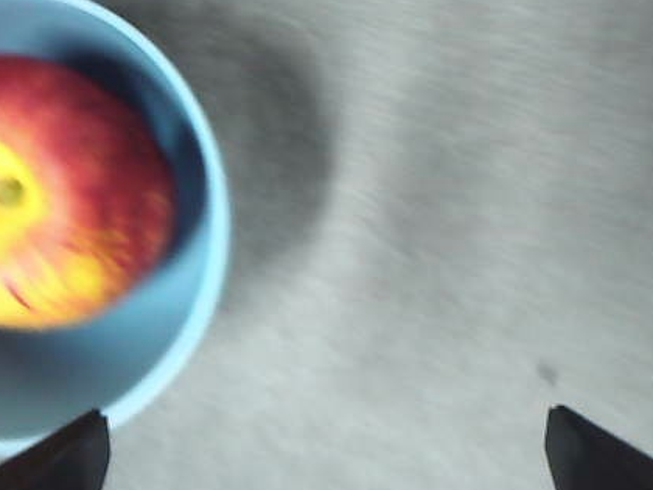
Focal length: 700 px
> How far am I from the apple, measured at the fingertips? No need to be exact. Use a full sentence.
From the fingertips, the distance to the apple comes to 0.10 m.
